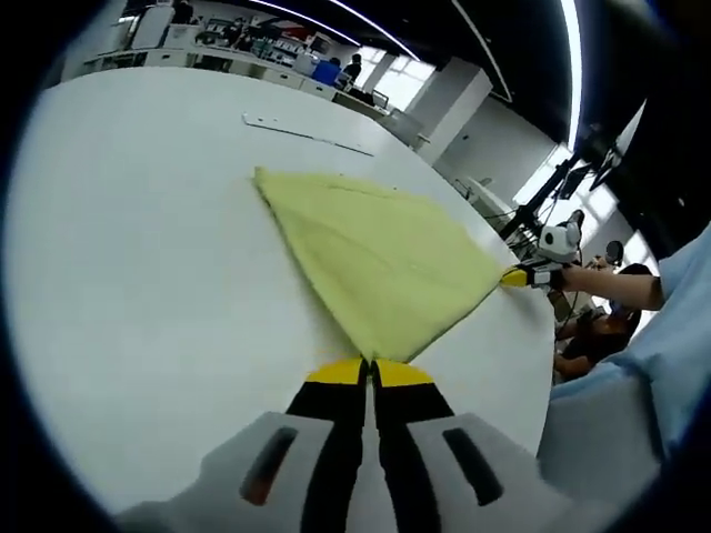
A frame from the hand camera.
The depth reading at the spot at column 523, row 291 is 0.449 metres.
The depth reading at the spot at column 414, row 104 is 3.789 metres.
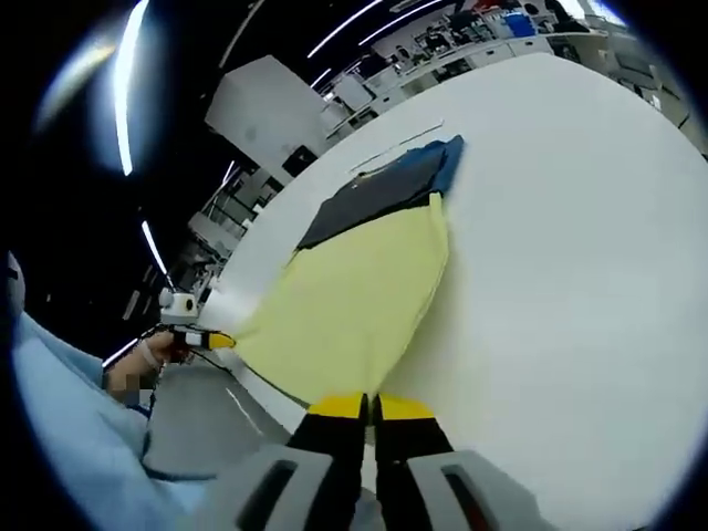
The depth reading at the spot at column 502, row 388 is 0.112 metres.
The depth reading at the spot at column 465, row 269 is 0.180 metres.
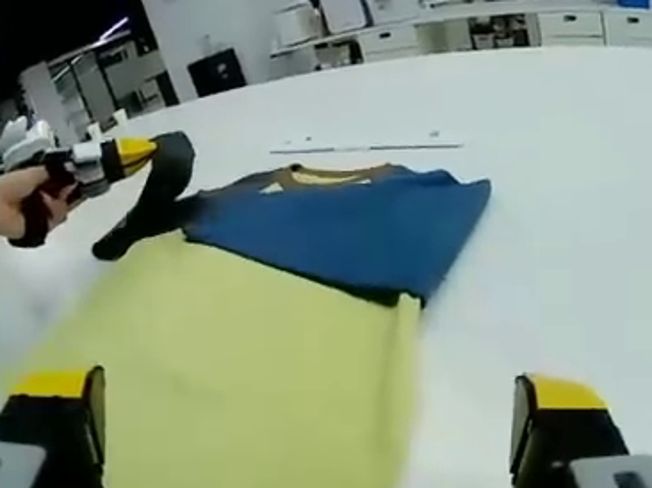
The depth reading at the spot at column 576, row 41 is 1.513 metres.
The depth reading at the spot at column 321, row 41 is 2.260 metres.
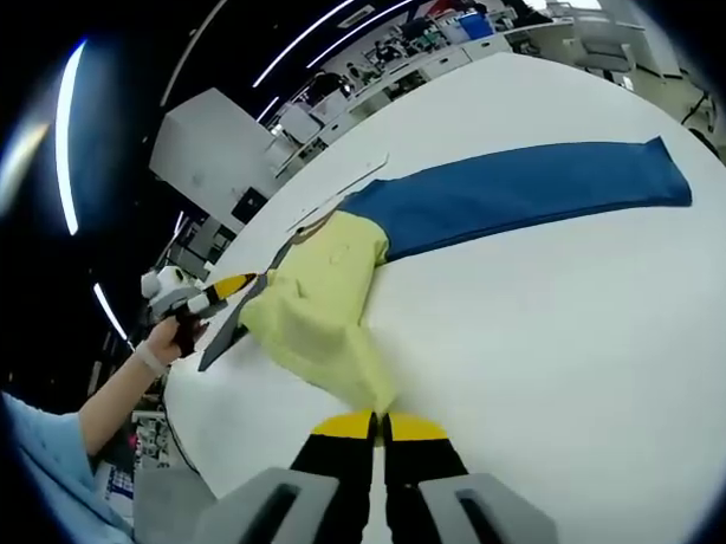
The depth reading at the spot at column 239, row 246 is 1.090 metres.
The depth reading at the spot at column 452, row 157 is 0.272 metres.
